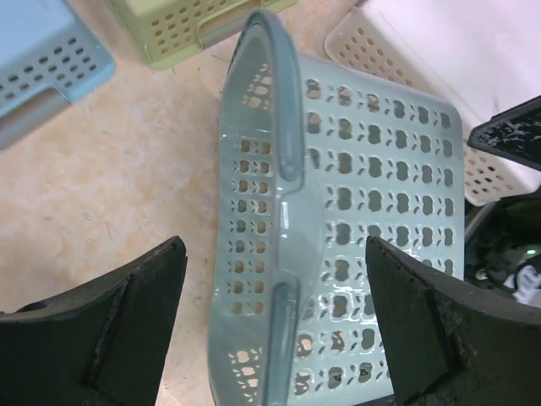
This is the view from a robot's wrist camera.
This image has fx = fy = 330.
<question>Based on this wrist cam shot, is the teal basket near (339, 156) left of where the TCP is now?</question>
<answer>no</answer>
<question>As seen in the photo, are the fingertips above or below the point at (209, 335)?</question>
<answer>above</answer>
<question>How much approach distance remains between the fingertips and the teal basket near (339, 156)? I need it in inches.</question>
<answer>2.8 in</answer>
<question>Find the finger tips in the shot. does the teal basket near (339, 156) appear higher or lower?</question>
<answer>higher</answer>
